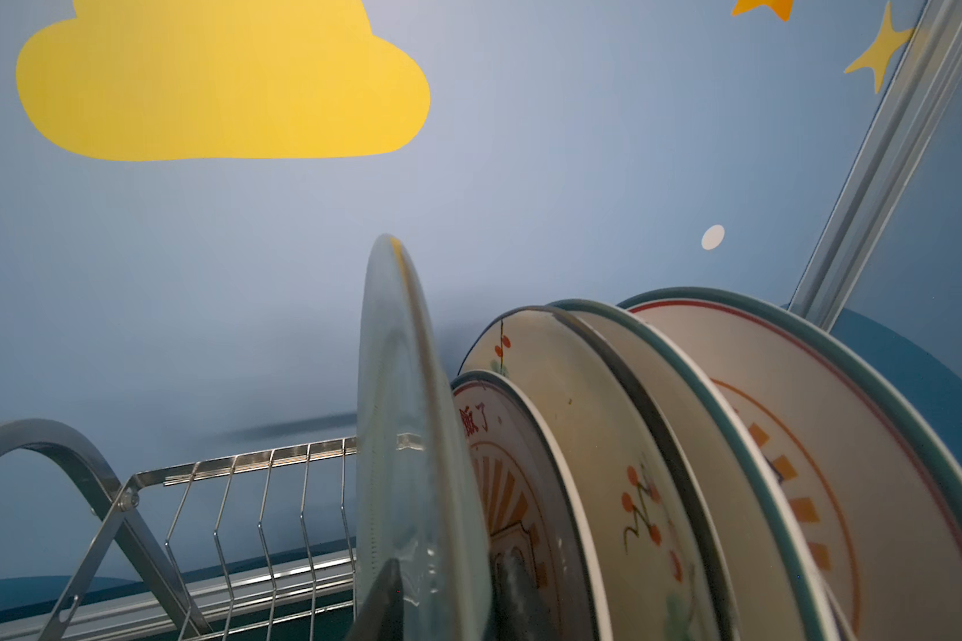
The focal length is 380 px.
If the image were rotated by two quarter turns, would the pale plate located at <892, 469> sit on the left or right?
Answer:
Left
Would tapping the dish rack located at <43, 436> from the right move it closer to the middle of the image?
Answer:
No
